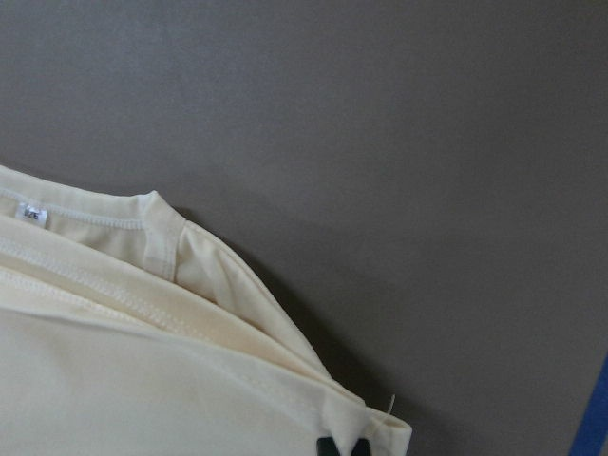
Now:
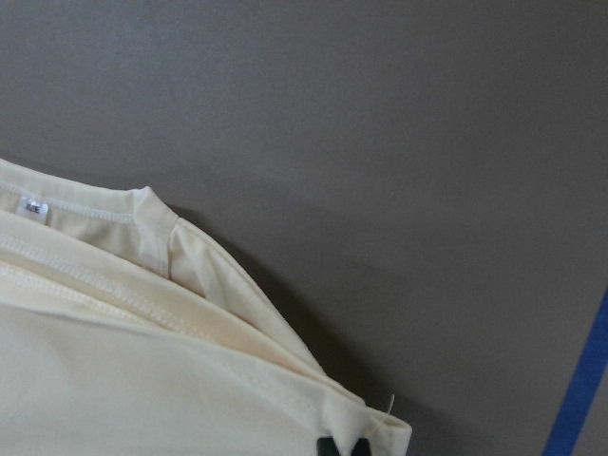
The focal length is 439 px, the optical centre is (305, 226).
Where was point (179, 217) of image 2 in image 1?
[186, 220]
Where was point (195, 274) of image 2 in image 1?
[203, 276]
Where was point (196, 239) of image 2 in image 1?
[205, 242]
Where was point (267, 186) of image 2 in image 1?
[280, 187]
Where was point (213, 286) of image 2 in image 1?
[222, 288]
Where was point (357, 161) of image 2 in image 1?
[373, 160]
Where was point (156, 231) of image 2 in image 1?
[166, 233]
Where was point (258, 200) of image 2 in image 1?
[271, 202]
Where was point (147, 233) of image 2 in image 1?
[157, 235]
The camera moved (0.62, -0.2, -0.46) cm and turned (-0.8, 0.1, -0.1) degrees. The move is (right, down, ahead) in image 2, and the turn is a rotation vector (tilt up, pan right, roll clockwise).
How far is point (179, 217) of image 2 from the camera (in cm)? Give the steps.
Match in image 1: (186, 220)
Lens distortion: small
With the camera's turn undone = (186, 220) rotated by (0.8, -0.1, 0.1) degrees = (185, 214)
Parallax in x = 185 - 179 = 6 px, too small to triangulate
Estimated depth ~ 21.9 cm
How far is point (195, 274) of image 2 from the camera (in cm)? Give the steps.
Match in image 1: (203, 276)
Lens distortion: small
With the camera's turn undone = (203, 276) rotated by (0.8, -0.1, 0.1) degrees = (202, 270)
Parallax in x = 202 - 195 = 7 px, too small to triangulate
Estimated depth ~ 20.8 cm
